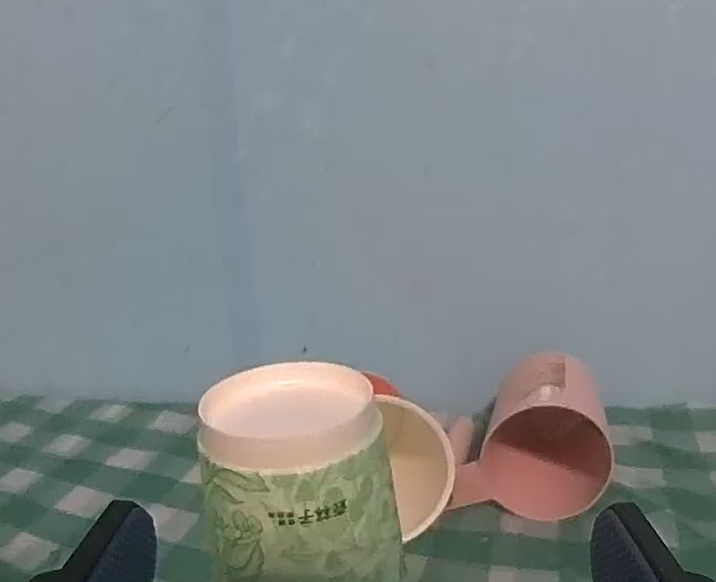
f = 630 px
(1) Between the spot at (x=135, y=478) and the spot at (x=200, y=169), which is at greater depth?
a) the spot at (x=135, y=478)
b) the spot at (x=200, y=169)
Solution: b) the spot at (x=200, y=169)
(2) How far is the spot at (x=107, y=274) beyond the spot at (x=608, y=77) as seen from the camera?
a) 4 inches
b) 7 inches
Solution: a) 4 inches
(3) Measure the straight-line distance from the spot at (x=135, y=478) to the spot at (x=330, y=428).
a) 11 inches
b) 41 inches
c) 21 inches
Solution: a) 11 inches
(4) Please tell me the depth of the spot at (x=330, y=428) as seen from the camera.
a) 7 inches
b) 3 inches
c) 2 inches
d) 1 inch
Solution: a) 7 inches
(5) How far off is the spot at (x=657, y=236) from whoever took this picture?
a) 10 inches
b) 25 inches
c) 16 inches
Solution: c) 16 inches
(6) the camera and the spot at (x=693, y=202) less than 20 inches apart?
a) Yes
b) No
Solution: a) Yes
